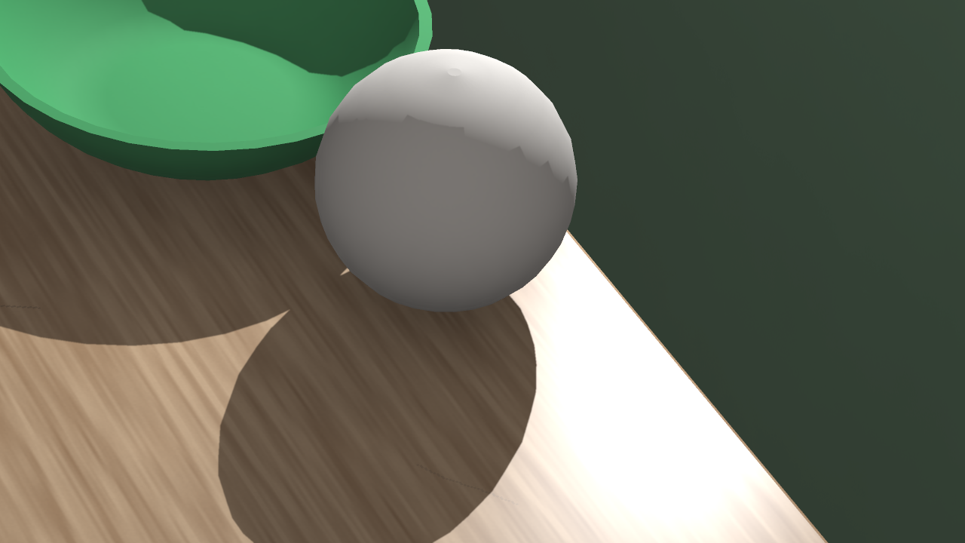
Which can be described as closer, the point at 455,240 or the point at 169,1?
the point at 455,240

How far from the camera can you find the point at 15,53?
77.6cm

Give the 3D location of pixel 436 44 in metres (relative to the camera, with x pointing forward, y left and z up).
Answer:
(1.521, 0.021, 0.103)

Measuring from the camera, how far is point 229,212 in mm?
759

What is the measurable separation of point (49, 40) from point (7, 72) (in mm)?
30

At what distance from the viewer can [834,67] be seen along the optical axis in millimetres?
1207

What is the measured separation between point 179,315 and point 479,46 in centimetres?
76.1

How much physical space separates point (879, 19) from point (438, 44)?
1.252 ft

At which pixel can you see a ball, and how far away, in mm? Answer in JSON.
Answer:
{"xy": [445, 180], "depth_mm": 698}

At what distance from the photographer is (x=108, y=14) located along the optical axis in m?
0.81

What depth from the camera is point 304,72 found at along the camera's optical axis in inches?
31.44

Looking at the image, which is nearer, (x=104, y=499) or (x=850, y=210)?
(x=104, y=499)

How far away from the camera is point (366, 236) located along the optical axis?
707 mm

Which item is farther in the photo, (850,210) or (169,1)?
(850,210)

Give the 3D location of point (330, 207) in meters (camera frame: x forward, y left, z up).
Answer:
(0.714, 0.032, 0.014)

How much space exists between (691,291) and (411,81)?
650mm

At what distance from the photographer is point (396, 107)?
704 mm

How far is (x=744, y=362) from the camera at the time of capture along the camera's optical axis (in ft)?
4.34
